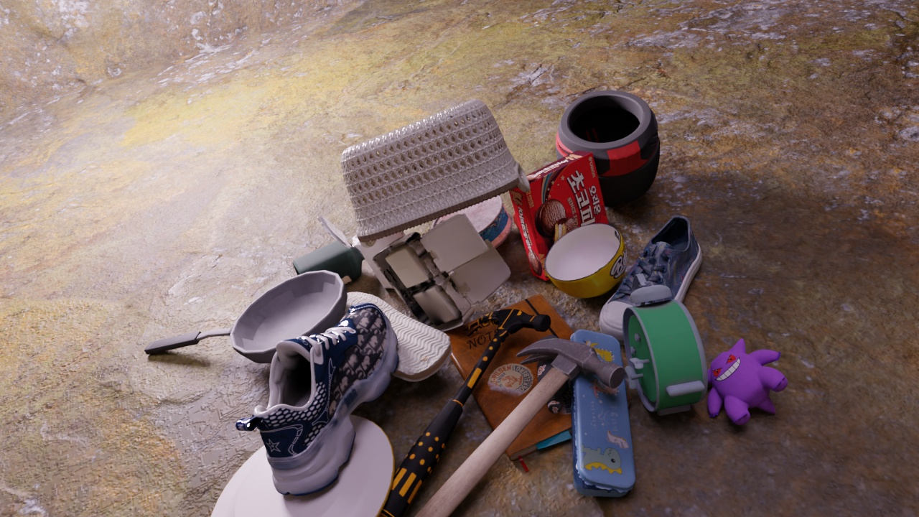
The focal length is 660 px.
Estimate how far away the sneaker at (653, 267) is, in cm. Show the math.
Opposite edges: (688, 218), (604, 333)
True size across the line of sight ~ 19.4 cm
Apparent size = sqrt((688 - 604)**2 + (333 - 218)**2) = 142 px
Distance = focal length * true size / apparent size = 660 * 19.4 / 142 = 90.2 cm
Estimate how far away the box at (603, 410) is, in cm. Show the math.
Opposite edges: (596, 331), (606, 496)
True size across the line of sight ~ 18.8 cm
Apparent size = sqrt((606 - 596)**2 + (496 - 331)**2) = 165 px
Distance = focal length * true size / apparent size = 660 * 18.8 / 165 = 75.2 cm
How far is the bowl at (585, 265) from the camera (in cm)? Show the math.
Opposite edges: (544, 262), (626, 262)
True size across the line of sight ~ 11.7 cm
Apparent size = 626 - 544 = 82 px
Distance = focal length * true size / apparent size = 660 * 11.7 / 82 = 94.2 cm
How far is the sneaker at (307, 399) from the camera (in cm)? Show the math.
Opposite edges: (375, 305), (275, 489)
True size across the line of sight ~ 24.4 cm
Apparent size = sqrt((375 - 275)**2 + (489 - 305)**2) = 209 px
Distance = focal length * true size / apparent size = 660 * 24.4 / 209 = 77.1 cm
